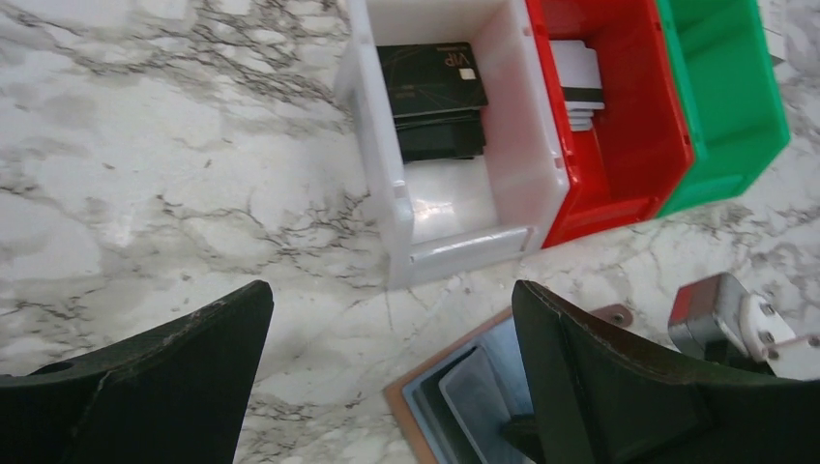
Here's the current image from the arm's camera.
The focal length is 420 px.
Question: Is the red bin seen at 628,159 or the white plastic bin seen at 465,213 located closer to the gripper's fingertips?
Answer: the white plastic bin

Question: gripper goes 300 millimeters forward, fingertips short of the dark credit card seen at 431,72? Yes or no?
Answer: no

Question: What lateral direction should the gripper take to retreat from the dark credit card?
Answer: left

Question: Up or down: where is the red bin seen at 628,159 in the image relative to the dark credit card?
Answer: down

